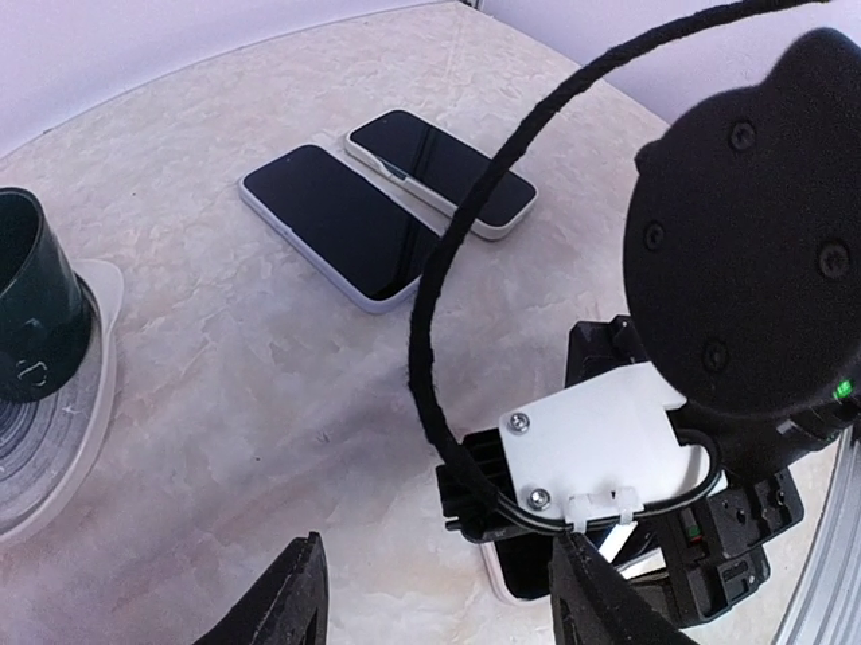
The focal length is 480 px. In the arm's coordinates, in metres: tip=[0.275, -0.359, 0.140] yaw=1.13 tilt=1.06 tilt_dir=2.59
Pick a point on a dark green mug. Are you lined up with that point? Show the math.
Dark green mug: at (46, 316)
Where the gripper would land if it went straight down: (385, 585)
Gap right in the image ≈ -0.175 m
Gap up in the image ≈ 0.093 m
Image right, in the arm's axes = (cos(yaw), sin(yaw)) = (cos(1.13), sin(1.13)) = (0.427, 0.904)
Image up, in the arm's axes = (-sin(yaw), cos(yaw)) = (-0.904, 0.427)
Move = gap right × image right + gap up × image up = -0.175 × (0.427, 0.904) + 0.093 × (-0.904, 0.427) = (-0.159, -0.118) m
Target = tip + move = (0.275, -0.359) + (-0.159, -0.118) = (0.116, -0.477) m
Length of the move = √((-0.159)² + (-0.118)²) = 0.198 m
Lined up (within 0.02 m)? 0.198 ≥ 0.02, so no
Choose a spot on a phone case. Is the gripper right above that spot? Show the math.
Phone case: at (417, 188)
Where the gripper would land if it went straight down: (385, 585)
Gap right in the image ≈ 0.013 m
Gap up in the image ≈ 0.260 m
Image right, in the arm's axes = (cos(yaw), sin(yaw)) = (cos(1.13), sin(1.13)) = (0.427, 0.904)
Image up, in the arm's axes = (-sin(yaw), cos(yaw)) = (-0.904, 0.427)
Move = gap right × image right + gap up × image up = 0.013 × (0.427, 0.904) + 0.260 × (-0.904, 0.427) = (-0.229, 0.123) m
Target = tip + move = (0.275, -0.359) + (-0.229, 0.123) = (0.046, -0.236) m
Length of the move = √((-0.229)² + 0.123²) = 0.260 m
Lined up (within 0.02 m)? 0.260 ≥ 0.02, so no
